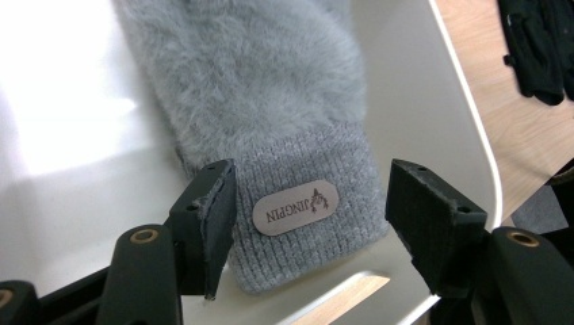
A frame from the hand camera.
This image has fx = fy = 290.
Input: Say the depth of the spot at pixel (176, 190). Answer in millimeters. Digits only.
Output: 164
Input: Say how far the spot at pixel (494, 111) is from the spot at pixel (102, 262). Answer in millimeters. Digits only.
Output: 393
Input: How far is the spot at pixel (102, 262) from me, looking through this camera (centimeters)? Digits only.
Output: 14.2
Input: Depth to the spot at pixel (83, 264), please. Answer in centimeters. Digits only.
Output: 13.8
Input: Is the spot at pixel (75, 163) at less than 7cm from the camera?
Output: No
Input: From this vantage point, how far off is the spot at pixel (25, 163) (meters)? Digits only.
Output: 0.136
